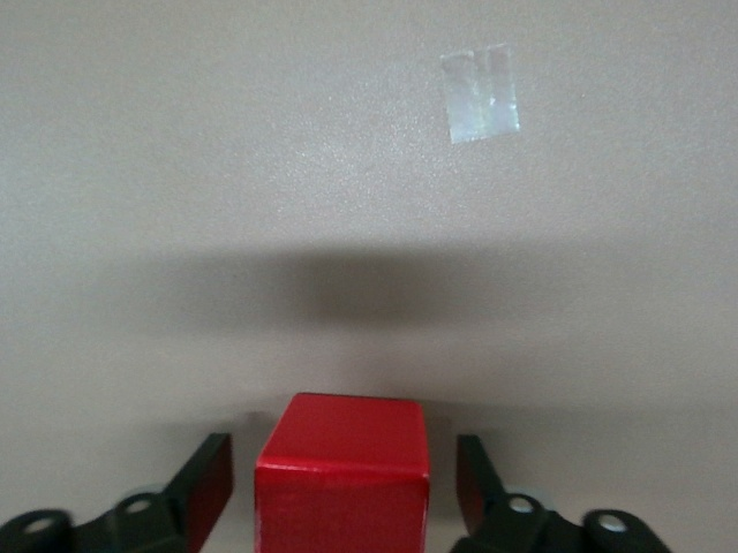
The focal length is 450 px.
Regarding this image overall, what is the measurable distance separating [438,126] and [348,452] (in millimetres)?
110

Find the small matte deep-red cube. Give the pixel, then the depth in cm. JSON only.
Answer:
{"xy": [343, 471], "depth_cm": 12.1}

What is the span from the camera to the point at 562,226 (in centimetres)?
15.8

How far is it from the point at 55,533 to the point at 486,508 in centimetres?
10.0

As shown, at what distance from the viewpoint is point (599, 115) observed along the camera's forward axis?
153 mm

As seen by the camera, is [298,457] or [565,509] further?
[565,509]

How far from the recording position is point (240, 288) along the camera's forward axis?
16.4 cm

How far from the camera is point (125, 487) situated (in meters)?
0.177

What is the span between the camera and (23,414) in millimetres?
173

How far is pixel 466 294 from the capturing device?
163 millimetres

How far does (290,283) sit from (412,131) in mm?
69

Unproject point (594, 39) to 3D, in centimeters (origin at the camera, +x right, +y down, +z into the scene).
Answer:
(7.5, -8.1, 14.9)

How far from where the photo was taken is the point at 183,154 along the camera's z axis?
0.157 m

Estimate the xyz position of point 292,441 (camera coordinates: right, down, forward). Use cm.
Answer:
(-2.4, 4.7, 13.2)

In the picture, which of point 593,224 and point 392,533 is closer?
point 392,533

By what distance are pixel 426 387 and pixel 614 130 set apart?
0.113 meters

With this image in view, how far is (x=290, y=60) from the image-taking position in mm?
152
